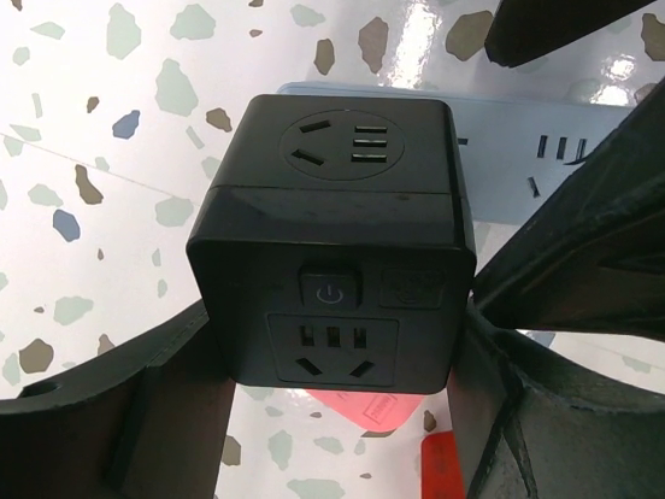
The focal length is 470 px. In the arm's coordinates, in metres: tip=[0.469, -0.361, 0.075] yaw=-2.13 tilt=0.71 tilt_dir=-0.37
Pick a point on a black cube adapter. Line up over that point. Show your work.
Black cube adapter: pixel (330, 245)
Where the gripper would land: (340, 291)
Offset right in the image ≈ 0.010 m (measured in the arm's xy plane; from this camera angle, the point appears left of the landing spot)
Offset up in the image ≈ 0.027 m
Image right, in the arm's axes = (cos(yaw), sin(yaw)) = (cos(-2.13), sin(-2.13)) = (-0.531, -0.848)
Image up, in the arm's axes = (-sin(yaw), cos(yaw)) = (0.848, -0.531)
Move = offset right × image right + offset up × image up = 0.010 × (-0.531, -0.848) + 0.027 × (0.848, -0.531) = (0.018, -0.023) m
Target = tip + move = (0.469, -0.361) + (0.018, -0.023) = (0.487, -0.384) m
Length of the move = √(0.018² + (-0.023)²) = 0.029 m
Lined up to begin with (within 0.02 m)? 0.029 ≥ 0.02, so no
